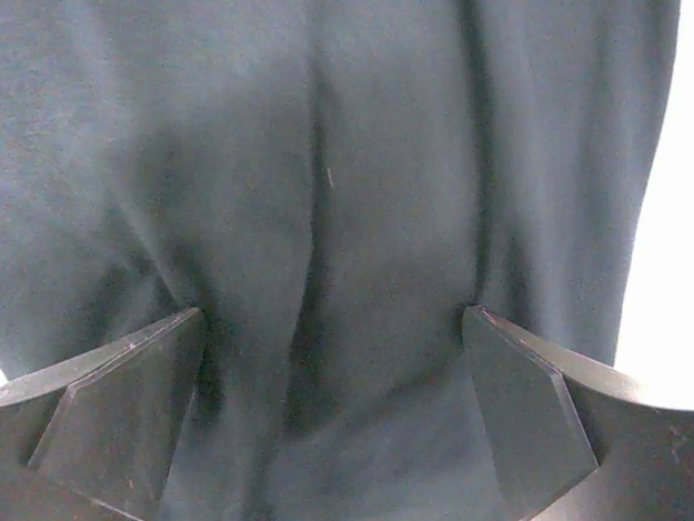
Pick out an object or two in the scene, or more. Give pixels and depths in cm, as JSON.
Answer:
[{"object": "black t-shirt", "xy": [381, 162], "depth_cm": 13.5}]

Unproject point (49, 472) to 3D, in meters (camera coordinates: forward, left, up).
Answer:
(0.073, 0.051, -0.037)

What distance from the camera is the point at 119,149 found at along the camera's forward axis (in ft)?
0.41

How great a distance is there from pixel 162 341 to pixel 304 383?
54 millimetres

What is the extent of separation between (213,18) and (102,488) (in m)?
0.12

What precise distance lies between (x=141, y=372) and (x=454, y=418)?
0.11 metres

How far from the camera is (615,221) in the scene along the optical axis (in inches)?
5.76

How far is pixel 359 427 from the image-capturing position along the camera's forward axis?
0.16m

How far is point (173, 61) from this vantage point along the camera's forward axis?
119mm

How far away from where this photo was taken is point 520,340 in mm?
106

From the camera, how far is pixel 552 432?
0.09m

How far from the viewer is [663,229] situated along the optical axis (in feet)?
0.47

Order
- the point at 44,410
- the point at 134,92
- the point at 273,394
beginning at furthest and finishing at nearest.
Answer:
1. the point at 273,394
2. the point at 134,92
3. the point at 44,410

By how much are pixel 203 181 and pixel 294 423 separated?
9.1cm

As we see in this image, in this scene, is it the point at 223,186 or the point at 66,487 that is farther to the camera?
the point at 223,186

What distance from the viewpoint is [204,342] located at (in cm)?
14.5

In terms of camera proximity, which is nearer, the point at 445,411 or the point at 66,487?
the point at 66,487

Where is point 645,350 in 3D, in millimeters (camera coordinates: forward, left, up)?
(160, -112, -34)
